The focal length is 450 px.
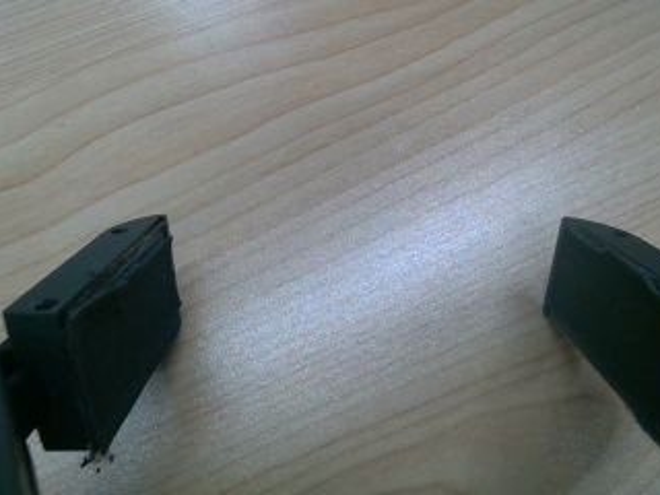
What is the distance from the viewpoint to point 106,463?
9.3cm

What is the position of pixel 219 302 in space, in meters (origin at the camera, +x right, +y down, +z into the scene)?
(-0.026, 0.013, 0.106)

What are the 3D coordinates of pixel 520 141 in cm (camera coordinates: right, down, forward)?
(5.4, -3.0, 12.5)

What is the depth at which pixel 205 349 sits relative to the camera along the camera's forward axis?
10.2cm

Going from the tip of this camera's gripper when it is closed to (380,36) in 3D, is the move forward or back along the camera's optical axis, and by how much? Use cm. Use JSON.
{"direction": "forward", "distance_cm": 2.8}

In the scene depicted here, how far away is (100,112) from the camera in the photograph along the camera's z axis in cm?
12.6

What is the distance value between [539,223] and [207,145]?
0.091 metres

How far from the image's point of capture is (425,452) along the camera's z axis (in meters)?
0.094

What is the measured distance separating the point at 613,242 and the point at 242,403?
3.16 inches

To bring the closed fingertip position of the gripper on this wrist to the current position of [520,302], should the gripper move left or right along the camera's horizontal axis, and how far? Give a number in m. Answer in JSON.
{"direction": "right", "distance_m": 0.035}

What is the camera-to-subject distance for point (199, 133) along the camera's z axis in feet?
0.408

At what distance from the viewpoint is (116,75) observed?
0.433ft

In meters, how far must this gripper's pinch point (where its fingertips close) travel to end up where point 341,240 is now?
0.009

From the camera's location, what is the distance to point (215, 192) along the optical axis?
0.384 feet

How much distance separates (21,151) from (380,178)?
0.097 meters

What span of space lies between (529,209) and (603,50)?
0.066 metres

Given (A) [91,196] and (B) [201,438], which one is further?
(A) [91,196]

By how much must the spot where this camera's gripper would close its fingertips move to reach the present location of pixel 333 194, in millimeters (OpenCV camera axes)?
(-10, -16, 6)

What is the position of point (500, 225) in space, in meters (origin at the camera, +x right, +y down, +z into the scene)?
(0.044, -0.006, 0.115)

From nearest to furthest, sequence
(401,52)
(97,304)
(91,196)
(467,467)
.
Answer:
1. (97,304)
2. (467,467)
3. (91,196)
4. (401,52)

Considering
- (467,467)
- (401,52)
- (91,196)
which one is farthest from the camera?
(401,52)

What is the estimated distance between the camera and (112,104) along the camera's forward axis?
0.128 m

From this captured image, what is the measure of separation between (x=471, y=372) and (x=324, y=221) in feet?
0.164

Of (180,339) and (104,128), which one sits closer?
(180,339)

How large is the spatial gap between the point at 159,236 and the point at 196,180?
36mm

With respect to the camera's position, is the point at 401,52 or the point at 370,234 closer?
the point at 370,234

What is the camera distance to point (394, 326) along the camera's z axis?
0.104 m
